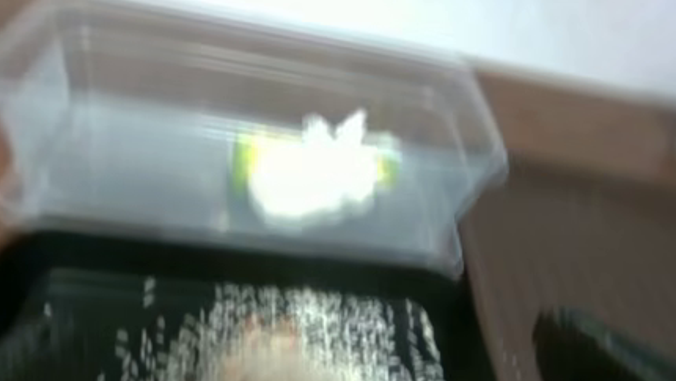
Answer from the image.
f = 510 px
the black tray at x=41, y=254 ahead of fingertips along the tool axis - 0.171 metres.
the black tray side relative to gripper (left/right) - Left.
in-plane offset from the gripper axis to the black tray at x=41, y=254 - Left by 0.154 metres and down by 0.111 metres.
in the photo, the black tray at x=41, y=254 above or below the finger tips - Above.
